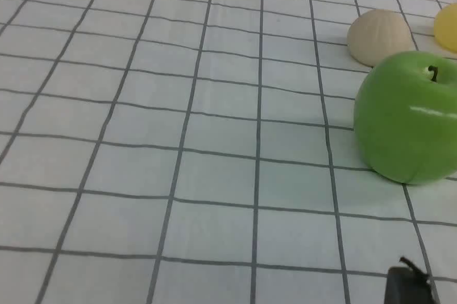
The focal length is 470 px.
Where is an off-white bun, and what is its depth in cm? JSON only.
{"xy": [379, 37], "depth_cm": 38.1}
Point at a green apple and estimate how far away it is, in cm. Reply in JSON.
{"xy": [420, 117], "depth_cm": 26.0}
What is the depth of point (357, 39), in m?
0.39
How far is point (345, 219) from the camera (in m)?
0.28
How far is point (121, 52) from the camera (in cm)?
35.4
